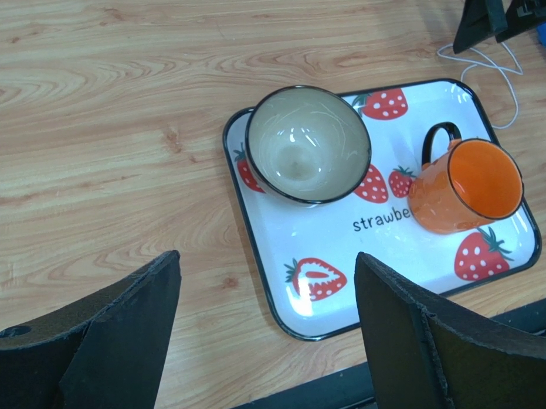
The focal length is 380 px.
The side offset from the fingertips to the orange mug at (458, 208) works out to 19.1 centimetres to the right.
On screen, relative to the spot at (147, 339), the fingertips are higher.
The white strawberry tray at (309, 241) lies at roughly 42.0 centimetres from the camera.
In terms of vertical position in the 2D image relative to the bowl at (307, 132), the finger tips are further down.
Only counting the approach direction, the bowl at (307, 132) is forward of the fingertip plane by 26.5 centimetres.
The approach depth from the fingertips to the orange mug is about 17.1 centimetres.
